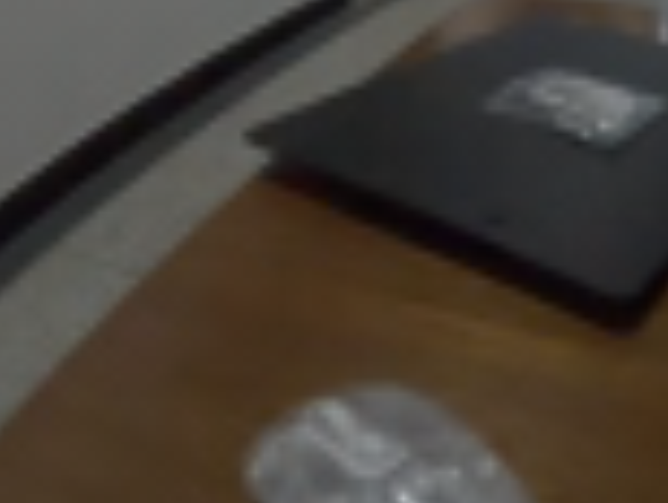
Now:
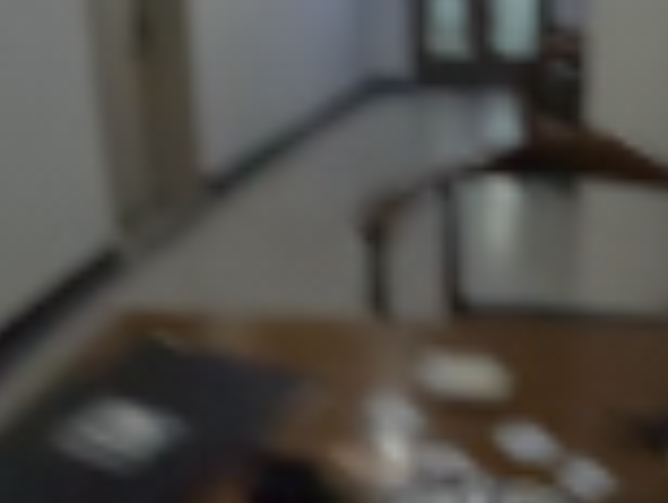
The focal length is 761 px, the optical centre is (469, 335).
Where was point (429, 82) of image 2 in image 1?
out of view
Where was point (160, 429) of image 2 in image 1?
[630, 104]
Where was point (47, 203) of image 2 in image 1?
out of view
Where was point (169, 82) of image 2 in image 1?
out of view
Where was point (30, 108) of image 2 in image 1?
out of view
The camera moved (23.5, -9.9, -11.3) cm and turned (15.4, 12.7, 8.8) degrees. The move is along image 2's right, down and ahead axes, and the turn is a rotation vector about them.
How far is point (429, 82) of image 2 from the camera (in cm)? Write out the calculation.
In image 1: out of view, so can't triangulate
Estimated depth ~ 706.2 cm
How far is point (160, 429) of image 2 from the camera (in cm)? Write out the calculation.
In image 1: (630, 104)
Lens distortion: too large to triangulate
Estimated depth ~ 58.3 cm
